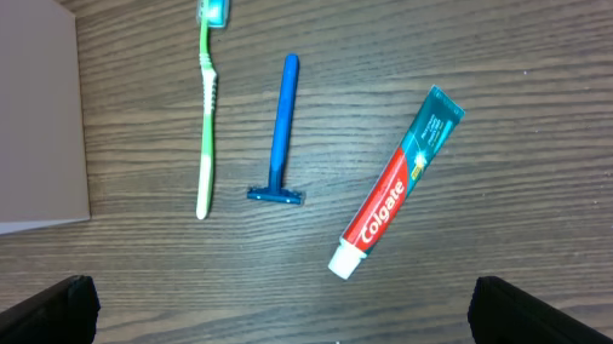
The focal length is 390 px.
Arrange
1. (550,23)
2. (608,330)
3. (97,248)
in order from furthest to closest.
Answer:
(97,248)
(550,23)
(608,330)

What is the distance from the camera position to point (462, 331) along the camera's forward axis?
0.905 ft

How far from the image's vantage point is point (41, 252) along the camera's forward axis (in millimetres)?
314

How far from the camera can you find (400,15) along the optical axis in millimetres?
301

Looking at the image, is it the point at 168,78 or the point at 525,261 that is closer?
the point at 525,261

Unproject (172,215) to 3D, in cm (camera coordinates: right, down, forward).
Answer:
(-10.6, 3.4, 30.6)

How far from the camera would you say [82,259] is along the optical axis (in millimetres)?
310

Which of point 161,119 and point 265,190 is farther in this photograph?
point 161,119

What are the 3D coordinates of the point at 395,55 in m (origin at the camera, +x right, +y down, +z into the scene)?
(0.067, -0.088, 0.299)

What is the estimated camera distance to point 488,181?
0.283 metres

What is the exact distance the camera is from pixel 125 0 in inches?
12.95

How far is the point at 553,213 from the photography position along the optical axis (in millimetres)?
277

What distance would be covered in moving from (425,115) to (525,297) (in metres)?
0.208

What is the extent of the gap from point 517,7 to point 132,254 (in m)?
0.347

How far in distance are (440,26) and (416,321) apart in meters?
0.214

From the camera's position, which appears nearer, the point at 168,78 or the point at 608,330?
the point at 608,330

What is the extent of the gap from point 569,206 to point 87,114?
37.4 cm

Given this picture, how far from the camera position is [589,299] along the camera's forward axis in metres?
0.270

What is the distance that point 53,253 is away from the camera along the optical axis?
31.3cm

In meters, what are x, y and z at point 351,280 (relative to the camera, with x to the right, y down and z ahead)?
(0.032, 0.077, 0.287)

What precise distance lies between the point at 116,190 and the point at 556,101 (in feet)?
1.106

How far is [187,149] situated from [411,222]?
179 mm

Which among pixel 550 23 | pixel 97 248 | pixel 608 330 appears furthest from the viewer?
pixel 97 248
